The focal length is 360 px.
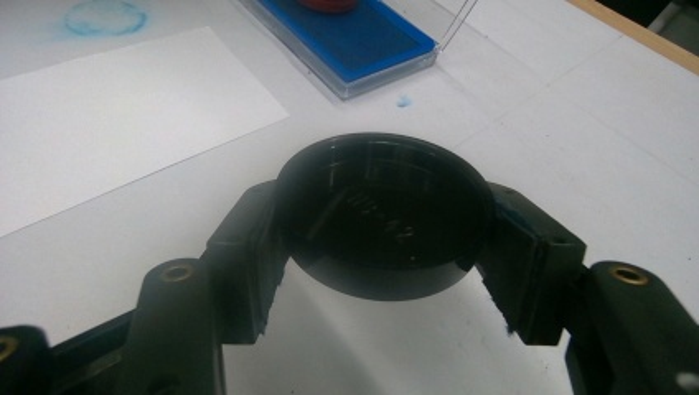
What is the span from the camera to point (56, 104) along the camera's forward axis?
19.4 centimetres

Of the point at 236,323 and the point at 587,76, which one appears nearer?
the point at 236,323

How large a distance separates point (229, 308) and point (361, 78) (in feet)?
0.61

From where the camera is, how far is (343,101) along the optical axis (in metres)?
0.23

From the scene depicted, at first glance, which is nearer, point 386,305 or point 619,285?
point 619,285

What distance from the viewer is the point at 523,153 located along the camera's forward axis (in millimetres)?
227

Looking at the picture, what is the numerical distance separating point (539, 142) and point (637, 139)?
0.08 meters

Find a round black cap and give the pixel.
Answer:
(379,216)

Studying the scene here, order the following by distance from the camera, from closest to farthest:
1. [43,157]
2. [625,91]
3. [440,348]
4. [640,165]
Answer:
[440,348]
[43,157]
[640,165]
[625,91]

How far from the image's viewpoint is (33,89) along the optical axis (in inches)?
7.76

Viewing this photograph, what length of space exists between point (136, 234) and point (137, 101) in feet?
0.29

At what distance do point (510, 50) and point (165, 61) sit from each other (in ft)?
0.86

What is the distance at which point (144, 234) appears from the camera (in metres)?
0.16

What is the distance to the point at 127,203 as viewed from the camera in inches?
6.57

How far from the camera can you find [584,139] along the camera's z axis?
0.803 ft

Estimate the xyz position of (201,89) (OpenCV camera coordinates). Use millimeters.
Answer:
(-89, -65, 216)

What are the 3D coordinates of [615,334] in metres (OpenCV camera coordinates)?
(0.041, 0.021, 0.055)

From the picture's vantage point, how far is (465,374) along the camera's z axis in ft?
0.48
